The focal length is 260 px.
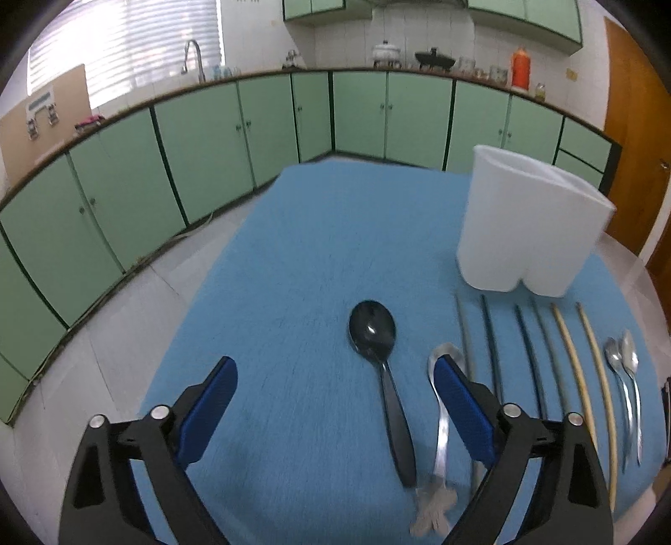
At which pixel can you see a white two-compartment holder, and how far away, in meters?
(529, 226), 0.159 meters

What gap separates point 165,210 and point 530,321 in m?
1.390

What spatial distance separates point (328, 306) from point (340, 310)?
0.035ft

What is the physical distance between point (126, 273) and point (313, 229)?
3.963ft

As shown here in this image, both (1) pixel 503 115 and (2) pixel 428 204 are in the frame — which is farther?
(1) pixel 503 115

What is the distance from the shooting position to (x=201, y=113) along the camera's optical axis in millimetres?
922

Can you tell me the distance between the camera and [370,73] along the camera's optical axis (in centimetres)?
132.4

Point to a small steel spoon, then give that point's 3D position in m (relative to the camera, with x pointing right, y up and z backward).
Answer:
[442,423], at (0.070, -0.090, -0.140)

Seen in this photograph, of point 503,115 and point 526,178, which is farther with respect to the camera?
point 503,115

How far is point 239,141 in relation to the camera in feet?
3.904

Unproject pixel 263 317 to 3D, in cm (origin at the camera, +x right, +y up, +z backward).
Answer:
(-6.0, -2.7, -20.7)

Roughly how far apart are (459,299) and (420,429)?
122 millimetres

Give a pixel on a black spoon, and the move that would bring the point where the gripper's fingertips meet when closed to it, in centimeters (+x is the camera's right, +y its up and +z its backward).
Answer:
(373, 331), offset (2.7, 0.2, -5.0)

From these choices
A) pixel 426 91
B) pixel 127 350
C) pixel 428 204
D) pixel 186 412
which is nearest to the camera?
pixel 186 412

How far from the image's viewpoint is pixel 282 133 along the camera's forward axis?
4.686 ft

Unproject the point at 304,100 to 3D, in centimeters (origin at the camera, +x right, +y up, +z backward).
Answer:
(-21.8, 127.5, -143.1)

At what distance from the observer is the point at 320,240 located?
0.276 meters

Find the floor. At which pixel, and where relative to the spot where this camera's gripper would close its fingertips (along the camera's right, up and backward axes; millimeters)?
(138, 317), offset (-822, -100, -706)

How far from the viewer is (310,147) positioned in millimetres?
1716

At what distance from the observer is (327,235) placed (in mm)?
283

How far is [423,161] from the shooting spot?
1604 millimetres

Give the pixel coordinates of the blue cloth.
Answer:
(292, 251)
